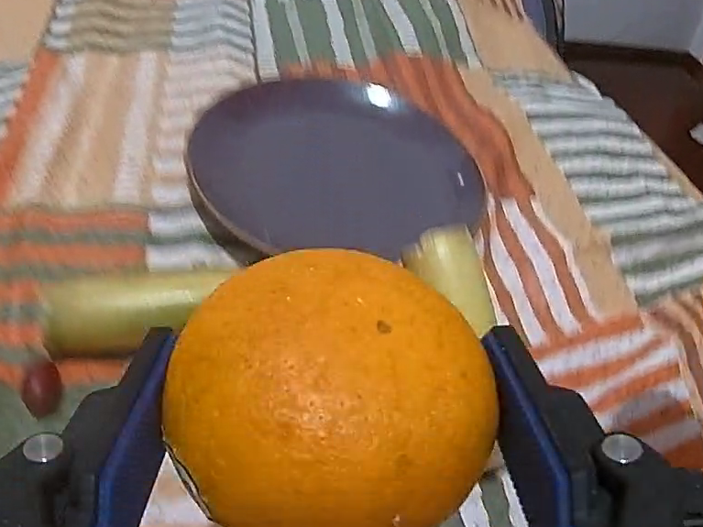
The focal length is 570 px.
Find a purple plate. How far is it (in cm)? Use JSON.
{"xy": [305, 161], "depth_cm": 37.2}
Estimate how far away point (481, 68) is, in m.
0.522
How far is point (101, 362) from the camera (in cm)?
24.7
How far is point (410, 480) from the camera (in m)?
0.081
